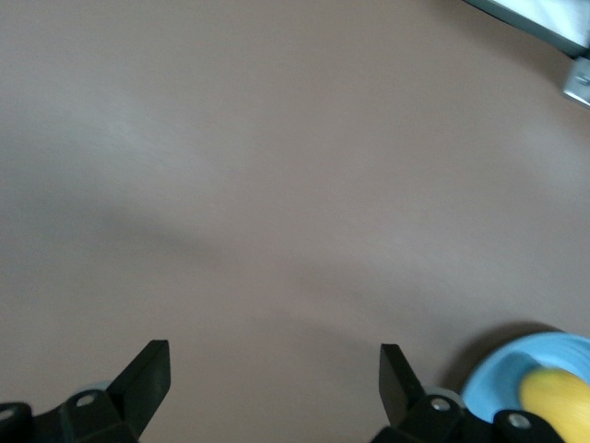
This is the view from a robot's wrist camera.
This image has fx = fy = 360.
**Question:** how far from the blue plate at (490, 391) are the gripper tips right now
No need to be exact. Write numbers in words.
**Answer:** twelve inches

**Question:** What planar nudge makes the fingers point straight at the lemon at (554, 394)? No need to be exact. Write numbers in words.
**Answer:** ten inches right and four inches down

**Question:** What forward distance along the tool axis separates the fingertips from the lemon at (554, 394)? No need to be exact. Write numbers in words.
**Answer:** six inches

